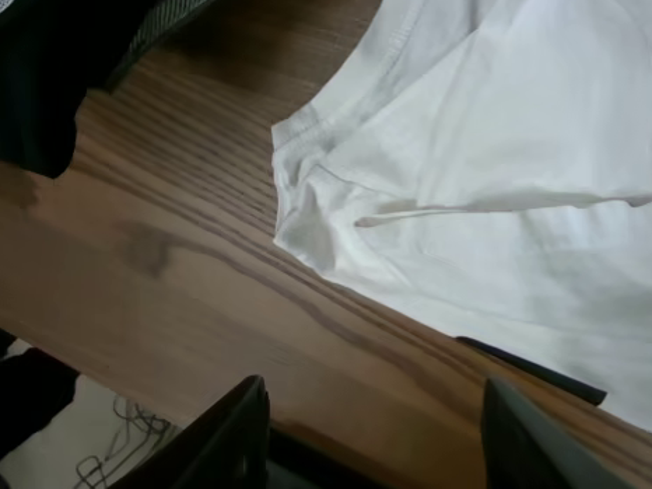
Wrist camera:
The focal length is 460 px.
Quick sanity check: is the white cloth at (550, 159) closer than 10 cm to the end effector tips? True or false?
False.
